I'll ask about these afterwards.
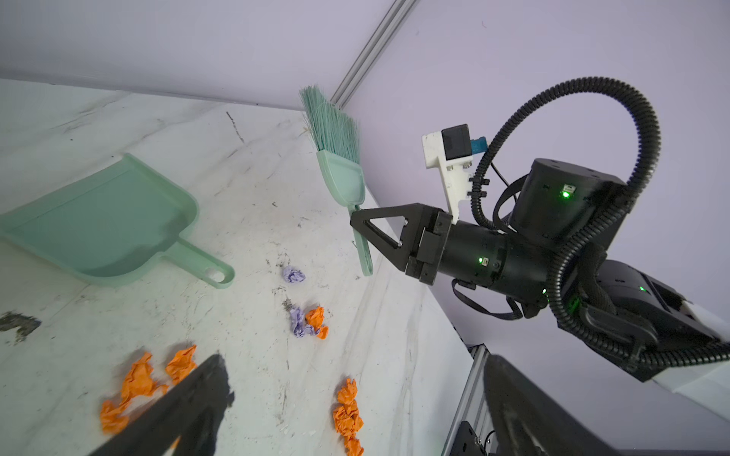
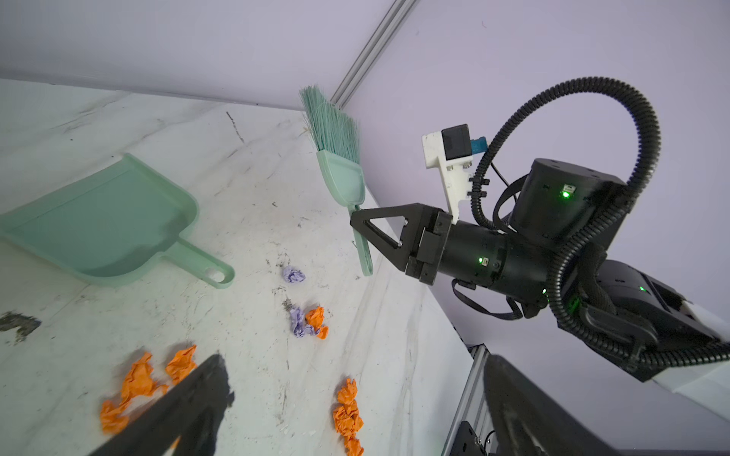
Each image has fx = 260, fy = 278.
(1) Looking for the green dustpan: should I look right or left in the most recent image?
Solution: left
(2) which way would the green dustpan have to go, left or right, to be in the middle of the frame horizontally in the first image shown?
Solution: right
